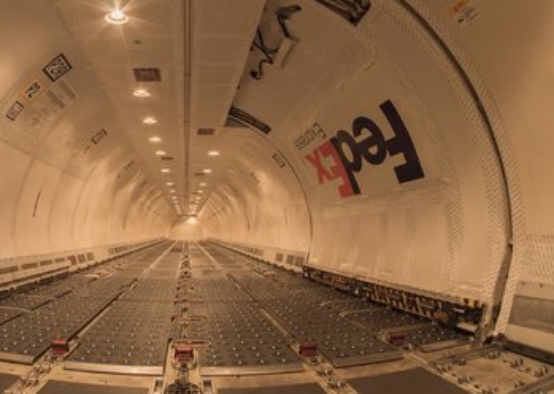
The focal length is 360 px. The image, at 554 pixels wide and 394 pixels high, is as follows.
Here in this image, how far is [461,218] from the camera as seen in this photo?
592 centimetres

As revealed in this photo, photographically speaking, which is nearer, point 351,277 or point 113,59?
point 113,59

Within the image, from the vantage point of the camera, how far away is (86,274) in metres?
10.2

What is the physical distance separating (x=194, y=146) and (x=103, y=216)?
5754 millimetres

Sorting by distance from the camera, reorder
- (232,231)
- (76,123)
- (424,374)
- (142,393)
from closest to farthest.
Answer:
(142,393) < (424,374) < (76,123) < (232,231)

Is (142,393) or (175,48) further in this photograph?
(175,48)

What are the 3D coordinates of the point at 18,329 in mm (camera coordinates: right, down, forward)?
(-3526, 1809, 4155)

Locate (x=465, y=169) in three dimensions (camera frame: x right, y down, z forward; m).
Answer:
(2.38, -0.36, 5.65)

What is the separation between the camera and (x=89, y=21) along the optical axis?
4.97 metres

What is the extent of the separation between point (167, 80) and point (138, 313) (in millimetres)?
4672

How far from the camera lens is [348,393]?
3424 mm

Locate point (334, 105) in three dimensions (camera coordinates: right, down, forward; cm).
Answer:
(90, -170, 723)

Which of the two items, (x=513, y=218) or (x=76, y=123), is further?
(x=76, y=123)

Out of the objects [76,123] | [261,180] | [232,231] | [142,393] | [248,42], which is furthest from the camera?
[232,231]

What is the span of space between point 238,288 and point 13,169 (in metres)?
5.68

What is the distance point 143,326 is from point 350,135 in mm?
5165

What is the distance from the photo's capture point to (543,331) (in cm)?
455

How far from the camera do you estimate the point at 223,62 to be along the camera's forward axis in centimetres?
663

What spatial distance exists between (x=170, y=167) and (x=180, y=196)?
10.4m

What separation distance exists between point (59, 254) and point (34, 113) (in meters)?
5.29

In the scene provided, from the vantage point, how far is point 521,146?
15.9 ft

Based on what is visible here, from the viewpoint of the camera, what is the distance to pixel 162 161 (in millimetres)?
14866

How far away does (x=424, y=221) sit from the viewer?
6609mm
